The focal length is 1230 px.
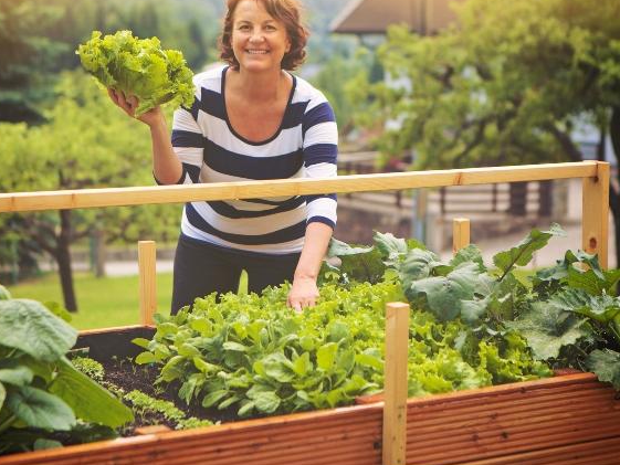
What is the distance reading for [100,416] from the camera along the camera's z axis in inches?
124

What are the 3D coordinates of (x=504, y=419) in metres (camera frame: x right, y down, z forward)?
(0.55, 0.53, 3.51)

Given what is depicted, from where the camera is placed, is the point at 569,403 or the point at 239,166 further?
the point at 239,166

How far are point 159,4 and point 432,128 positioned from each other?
30.9m

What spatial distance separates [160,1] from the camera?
44.5 meters

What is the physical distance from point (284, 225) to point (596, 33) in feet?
30.4

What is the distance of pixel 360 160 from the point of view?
26950mm

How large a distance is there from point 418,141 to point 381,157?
631 mm

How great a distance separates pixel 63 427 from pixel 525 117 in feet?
38.5

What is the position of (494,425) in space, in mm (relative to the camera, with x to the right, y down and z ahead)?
(520, 545, 3489)

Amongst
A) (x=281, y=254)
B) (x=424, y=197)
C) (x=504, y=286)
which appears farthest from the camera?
(x=424, y=197)

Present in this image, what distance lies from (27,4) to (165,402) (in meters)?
17.0

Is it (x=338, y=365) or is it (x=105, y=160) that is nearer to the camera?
(x=338, y=365)

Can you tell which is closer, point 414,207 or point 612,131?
point 612,131

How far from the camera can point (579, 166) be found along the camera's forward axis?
4234 mm

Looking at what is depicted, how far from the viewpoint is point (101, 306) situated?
51.5 ft

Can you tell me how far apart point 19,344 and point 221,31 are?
80.6 inches

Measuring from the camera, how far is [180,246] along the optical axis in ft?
15.9

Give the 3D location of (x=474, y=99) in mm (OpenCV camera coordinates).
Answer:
(1982, -1597, 14907)

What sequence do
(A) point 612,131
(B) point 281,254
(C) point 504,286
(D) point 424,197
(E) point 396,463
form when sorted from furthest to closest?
(D) point 424,197 > (A) point 612,131 > (B) point 281,254 > (C) point 504,286 > (E) point 396,463

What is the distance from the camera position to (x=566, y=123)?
571 inches

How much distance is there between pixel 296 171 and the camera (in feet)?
15.3

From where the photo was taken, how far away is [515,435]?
11.6 ft
